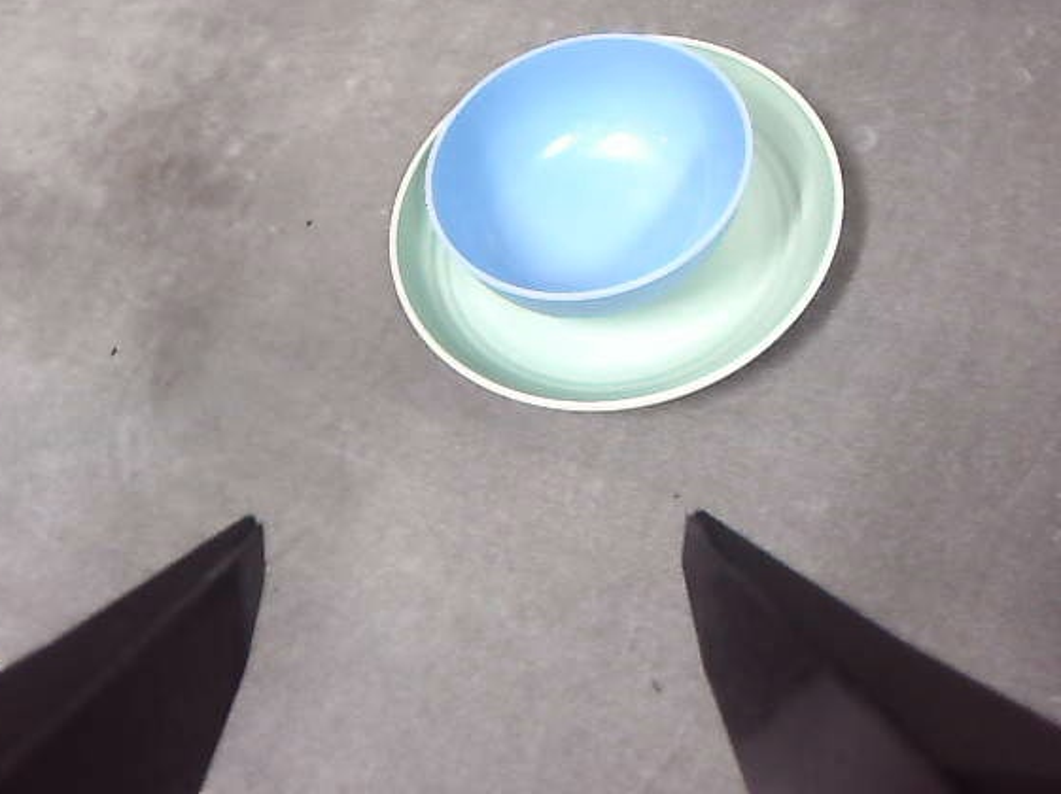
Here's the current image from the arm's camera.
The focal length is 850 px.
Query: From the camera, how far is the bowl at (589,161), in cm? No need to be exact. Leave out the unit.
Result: 43
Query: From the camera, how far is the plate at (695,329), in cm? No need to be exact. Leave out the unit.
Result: 37
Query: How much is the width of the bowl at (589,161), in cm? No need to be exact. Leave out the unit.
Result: 13
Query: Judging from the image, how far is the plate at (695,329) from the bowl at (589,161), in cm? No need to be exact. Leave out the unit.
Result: 11
